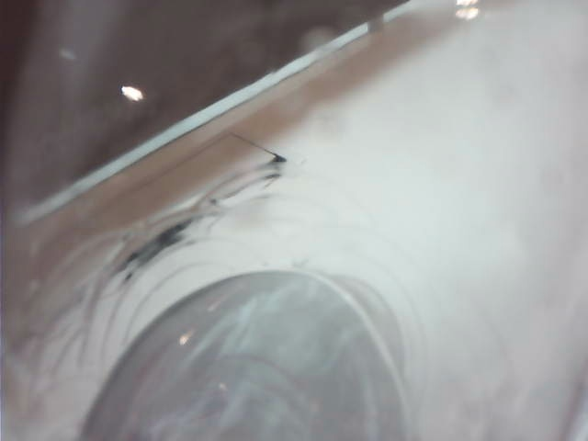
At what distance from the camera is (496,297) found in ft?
0.828

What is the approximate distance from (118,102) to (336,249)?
26.3cm

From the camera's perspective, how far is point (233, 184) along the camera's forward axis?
38.9cm

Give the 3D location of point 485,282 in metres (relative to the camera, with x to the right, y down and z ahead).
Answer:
(0.115, 0.038, 0.262)

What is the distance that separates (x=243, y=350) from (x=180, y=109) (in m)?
0.300

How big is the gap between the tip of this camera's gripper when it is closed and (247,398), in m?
0.152

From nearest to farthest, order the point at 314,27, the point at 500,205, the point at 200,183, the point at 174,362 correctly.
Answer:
the point at 174,362 < the point at 500,205 < the point at 200,183 < the point at 314,27

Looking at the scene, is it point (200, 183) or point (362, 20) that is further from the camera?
point (362, 20)

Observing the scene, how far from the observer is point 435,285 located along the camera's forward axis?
0.267 metres

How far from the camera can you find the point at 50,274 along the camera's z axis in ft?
1.112

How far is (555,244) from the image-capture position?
0.274 m

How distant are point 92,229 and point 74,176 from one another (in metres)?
0.071

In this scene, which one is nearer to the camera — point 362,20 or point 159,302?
point 159,302

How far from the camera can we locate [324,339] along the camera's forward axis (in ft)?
0.838

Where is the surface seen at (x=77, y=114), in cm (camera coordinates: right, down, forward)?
(-20.5, -9.8, 38.3)

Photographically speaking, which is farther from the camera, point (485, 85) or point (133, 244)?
point (485, 85)

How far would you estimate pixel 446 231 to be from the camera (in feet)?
0.982

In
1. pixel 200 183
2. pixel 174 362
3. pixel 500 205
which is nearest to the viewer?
pixel 174 362

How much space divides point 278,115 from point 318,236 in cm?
21.1

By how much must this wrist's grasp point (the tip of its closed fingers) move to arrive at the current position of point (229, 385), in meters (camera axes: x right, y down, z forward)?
(-0.032, 0.055, 0.143)

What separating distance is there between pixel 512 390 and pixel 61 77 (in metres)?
0.404

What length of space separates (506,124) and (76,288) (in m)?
0.392

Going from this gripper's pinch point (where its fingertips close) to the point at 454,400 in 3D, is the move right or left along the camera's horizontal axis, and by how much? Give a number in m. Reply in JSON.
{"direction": "right", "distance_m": 0.087}

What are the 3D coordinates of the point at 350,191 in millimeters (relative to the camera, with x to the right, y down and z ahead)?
(41, -26, 353)

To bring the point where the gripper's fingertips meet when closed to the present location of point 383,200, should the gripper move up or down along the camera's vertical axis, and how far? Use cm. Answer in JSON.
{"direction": "up", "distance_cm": 5.5}

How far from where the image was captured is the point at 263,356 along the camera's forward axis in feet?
0.821

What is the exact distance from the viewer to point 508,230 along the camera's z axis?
0.291 meters
